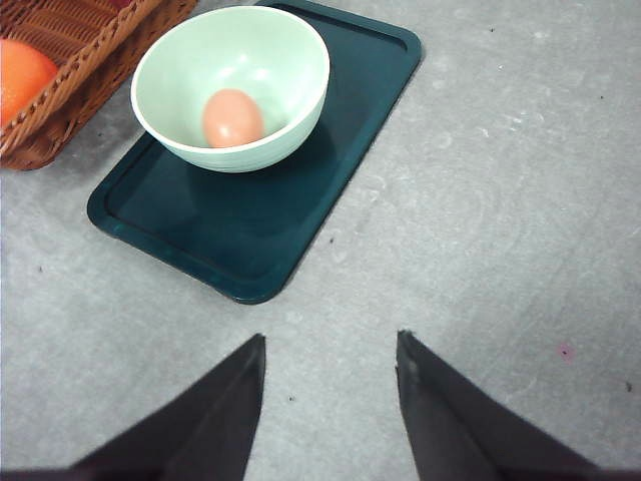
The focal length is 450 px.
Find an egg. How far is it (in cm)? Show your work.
Position in the image: (232, 117)
Endpoints: (203, 122), (259, 113)
Size in pixels = sqrt((259 - 203)^2 + (122 - 113)^2) = 57 px
Real size: about 4.0 cm
Distance from the camera = focal length * real size / size in pixels = 450 * 4.0 / 57 = 31.6 cm
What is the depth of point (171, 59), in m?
0.326
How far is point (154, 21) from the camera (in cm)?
38.3
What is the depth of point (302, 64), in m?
0.332
